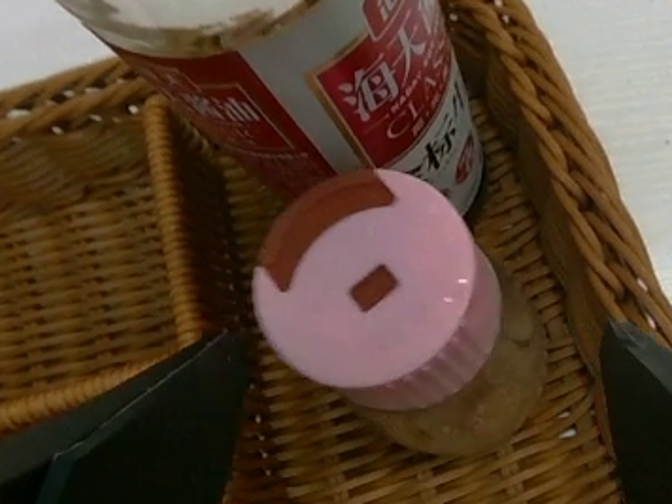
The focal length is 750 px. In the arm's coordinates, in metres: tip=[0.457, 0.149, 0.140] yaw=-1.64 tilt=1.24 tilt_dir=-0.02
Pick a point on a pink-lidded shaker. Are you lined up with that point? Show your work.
Pink-lidded shaker: pixel (378, 299)
Where the gripper would land if lowered vertically: (422, 344)
Gap right in the image ≈ -0.009 m
Gap up in the image ≈ 0.008 m
Image right, in the arm's axes = (cos(yaw), sin(yaw)) = (cos(-1.64), sin(-1.64)) = (-0.069, -0.998)
Image up, in the arm's axes = (-sin(yaw), cos(yaw)) = (0.998, -0.069)
Move = gap right × image right + gap up × image up = -0.009 × (-0.069, -0.998) + 0.008 × (0.998, -0.069) = (0.009, 0.008) m
New position = tip + move = (0.457, 0.149) + (0.009, 0.008) = (0.466, 0.157) m
Length of the move = √(0.009² + 0.008²) = 0.012 m
Lined up (within 0.02 m)? 0.012 < 0.02, so yes
